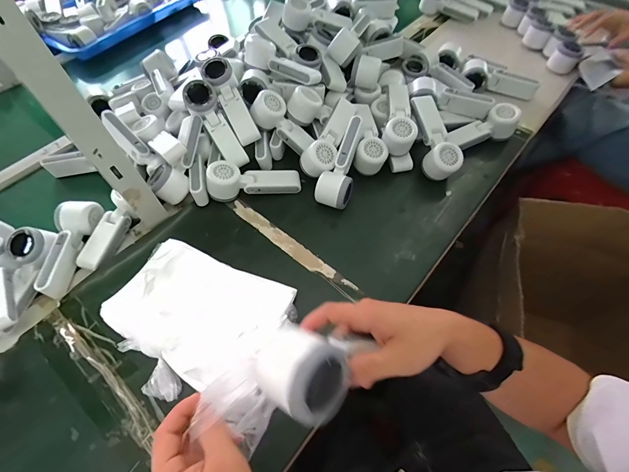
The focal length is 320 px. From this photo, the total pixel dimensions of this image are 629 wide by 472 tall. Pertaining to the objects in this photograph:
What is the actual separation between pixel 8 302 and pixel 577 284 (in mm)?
1376

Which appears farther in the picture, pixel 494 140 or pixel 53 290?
pixel 494 140

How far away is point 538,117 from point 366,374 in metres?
0.710

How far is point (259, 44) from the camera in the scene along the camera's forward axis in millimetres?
638

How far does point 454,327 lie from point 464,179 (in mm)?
415

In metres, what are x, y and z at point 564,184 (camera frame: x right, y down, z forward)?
(0.785, -0.160, 1.007)

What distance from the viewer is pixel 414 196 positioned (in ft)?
2.041

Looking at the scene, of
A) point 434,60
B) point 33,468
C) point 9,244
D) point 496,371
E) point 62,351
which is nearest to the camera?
point 496,371

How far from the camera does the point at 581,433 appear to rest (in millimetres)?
317

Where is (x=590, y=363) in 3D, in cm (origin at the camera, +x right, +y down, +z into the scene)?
(99.0, 45.6, 115.1)

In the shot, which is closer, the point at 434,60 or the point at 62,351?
the point at 62,351

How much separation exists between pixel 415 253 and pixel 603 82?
716mm

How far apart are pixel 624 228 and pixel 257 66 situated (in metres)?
0.928

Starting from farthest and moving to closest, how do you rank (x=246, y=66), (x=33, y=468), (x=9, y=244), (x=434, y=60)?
(x=434, y=60), (x=246, y=66), (x=9, y=244), (x=33, y=468)

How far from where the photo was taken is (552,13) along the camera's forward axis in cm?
80.2

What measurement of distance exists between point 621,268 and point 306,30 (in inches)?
40.75

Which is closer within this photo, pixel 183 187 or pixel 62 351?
pixel 62 351

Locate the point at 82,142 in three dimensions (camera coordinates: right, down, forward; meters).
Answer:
(-0.290, -0.117, 0.402)

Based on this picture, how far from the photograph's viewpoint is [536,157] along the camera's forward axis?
39.06 inches

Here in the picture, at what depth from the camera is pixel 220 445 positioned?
0.268 metres

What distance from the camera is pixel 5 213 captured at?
68.5 centimetres

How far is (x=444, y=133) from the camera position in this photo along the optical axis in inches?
23.75

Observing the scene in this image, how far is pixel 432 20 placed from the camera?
90.0cm
